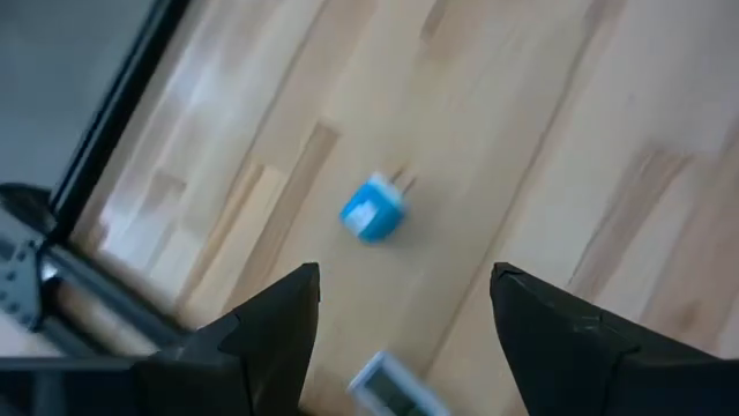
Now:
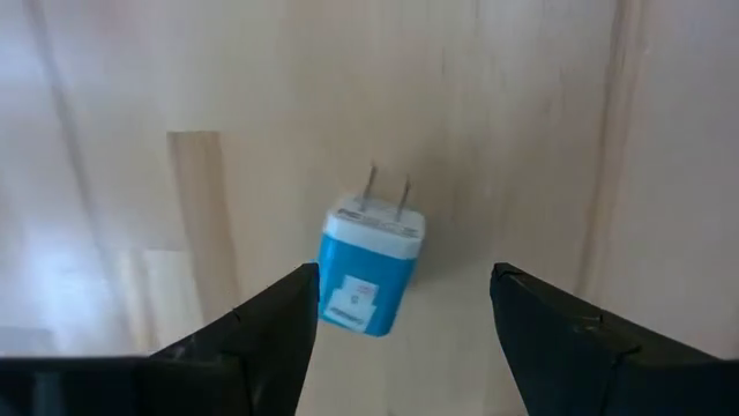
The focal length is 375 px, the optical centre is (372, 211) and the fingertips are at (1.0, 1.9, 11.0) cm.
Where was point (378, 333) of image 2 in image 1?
[364, 238]
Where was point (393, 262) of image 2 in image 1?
[389, 206]
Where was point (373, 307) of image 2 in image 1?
[369, 222]
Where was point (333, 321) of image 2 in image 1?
[345, 224]
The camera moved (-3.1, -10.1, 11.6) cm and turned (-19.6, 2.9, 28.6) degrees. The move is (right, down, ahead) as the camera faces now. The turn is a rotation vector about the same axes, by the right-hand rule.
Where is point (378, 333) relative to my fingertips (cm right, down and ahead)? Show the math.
Same point in image 1: (364, 238)
Lens distortion: small
Without the rotation = (364, 238) rotated by (19.6, -2.9, -28.6) degrees = (327, 118)
Shift in y = 118 - 333 = -215 px
Pixels from centre = 118 - 211 = -93 px
Depth = (focal length * move down - pixels from centre * move ahead) / shift = (375 * (-10.1) - (-93) * 11.6) / (-215) = (-3787.5 - (-1078.8)) / (-215) = -2708.7 / (-215) = 12.6 cm
Right of the camera = (x - centre x) * depth / focal length = (378 - 372) * 12.6 / 375 = 0.2 cm
Down from the camera = (y - centre y) * depth / focal length = (333 - 211) * 12.6 / 375 = 4.1 cm
Offset = (right, down, depth) - fingertips = (0.2, 4.1, 12.6) - (1.0, 1.9, 11.0) = (-0.8, 2.2, 1.6) cm
Between the fingers? no
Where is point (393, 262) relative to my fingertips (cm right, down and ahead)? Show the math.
Same point in image 1: (389, 206)
Lens distortion: small
Without the rotation = (389, 206) rotated by (19.6, -2.9, -28.6) degrees = (333, 74)
Shift in y = 74 - 262 = -188 px
Pixels from centre = 74 - 211 = -137 px
Depth = (focal length * move down - pixels from centre * move ahead) / shift = (375 * (-10.1) - (-137) * 11.6) / (-188) = (-3787.5 - (-1589.2)) / (-188) = -2198.3 / (-188) = 11.7 cm
Right of the camera = (x - centre x) * depth / focal length = (393 - 372) * 11.7 / 375 = 0.7 cm
Down from the camera = (y - centre y) * depth / focal length = (262 - 211) * 11.7 / 375 = 1.6 cm
Offset = (right, down, depth) - fingertips = (0.7, 1.6, 11.7) - (1.0, 1.9, 11.0) = (-0.3, -0.3, 0.7) cm
Between the fingers? maybe
